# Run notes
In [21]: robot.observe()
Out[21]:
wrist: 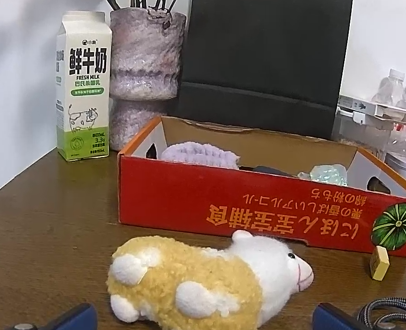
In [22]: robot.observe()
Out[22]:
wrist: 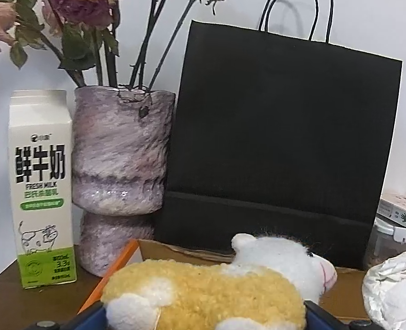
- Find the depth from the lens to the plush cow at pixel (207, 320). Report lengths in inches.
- ~4.6 inches
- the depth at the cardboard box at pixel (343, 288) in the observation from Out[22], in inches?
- ~14.2 inches
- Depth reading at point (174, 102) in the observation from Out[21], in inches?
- ~21.5 inches
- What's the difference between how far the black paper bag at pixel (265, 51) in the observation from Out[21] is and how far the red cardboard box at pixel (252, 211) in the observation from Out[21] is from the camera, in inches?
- ~7.7 inches
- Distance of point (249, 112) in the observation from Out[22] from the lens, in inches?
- ~14.6 inches
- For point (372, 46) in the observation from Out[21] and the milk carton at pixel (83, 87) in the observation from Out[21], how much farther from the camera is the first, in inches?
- ~4.9 inches
